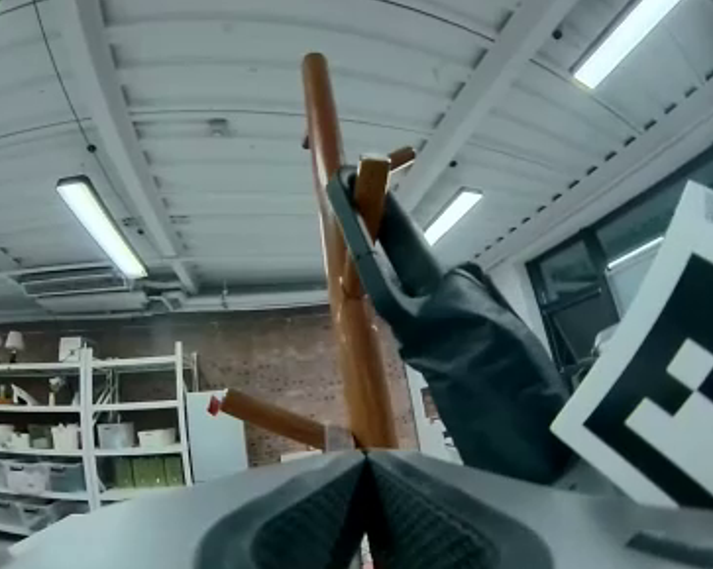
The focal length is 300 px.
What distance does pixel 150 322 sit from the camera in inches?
113.97

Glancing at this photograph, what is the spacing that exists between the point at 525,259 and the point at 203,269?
3806mm

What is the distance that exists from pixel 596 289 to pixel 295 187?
318.5 cm

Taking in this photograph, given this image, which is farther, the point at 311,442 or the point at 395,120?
the point at 395,120

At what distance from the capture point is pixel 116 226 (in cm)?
154.9

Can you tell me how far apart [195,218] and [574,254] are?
3869 millimetres

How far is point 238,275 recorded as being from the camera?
10.184 ft

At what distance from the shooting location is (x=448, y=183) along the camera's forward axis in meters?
2.319

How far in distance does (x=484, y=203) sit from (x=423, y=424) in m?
2.543

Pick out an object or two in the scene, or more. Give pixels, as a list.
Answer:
- coat rack (342, 258)

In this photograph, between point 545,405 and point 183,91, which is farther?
point 183,91

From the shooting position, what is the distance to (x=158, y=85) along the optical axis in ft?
3.784

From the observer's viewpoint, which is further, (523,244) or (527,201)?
(523,244)

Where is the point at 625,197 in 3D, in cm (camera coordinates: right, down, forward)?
(268.0, -93.1, 231.0)

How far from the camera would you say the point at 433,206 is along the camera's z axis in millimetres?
2615

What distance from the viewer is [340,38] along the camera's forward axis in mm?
1154

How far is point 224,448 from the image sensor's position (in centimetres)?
223.2

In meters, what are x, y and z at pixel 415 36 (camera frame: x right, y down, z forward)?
(0.269, -1.182, 1.174)
